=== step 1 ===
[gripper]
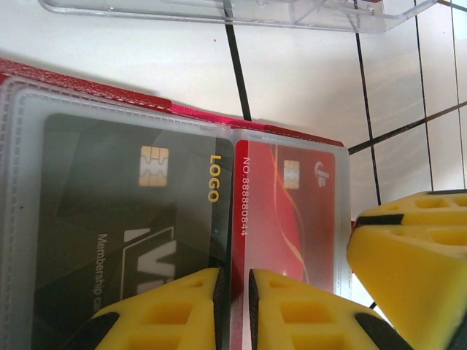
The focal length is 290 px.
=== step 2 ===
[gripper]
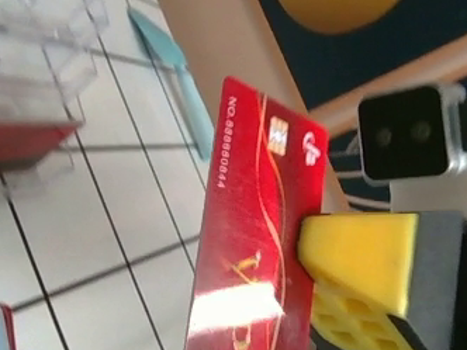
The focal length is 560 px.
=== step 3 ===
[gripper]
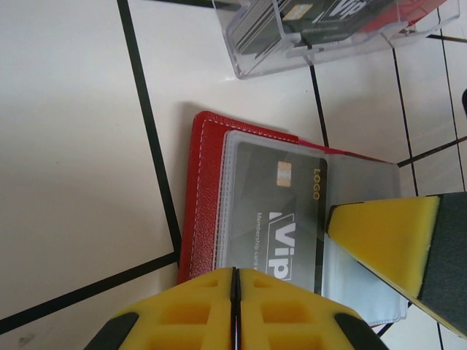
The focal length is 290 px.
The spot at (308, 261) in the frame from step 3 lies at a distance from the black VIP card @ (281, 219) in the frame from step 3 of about 2.7 cm.
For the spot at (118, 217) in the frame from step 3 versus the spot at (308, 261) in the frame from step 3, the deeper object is the spot at (308, 261) in the frame from step 3.
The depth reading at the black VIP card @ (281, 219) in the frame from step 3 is 12.8 cm.
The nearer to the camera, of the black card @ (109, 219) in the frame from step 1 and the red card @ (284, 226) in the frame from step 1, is the black card.
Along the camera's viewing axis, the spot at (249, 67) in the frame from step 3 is 13.0 cm out.
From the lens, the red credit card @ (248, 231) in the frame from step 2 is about 16.3 cm away.
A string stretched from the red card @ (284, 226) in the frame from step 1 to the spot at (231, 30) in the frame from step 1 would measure 7.7 cm.
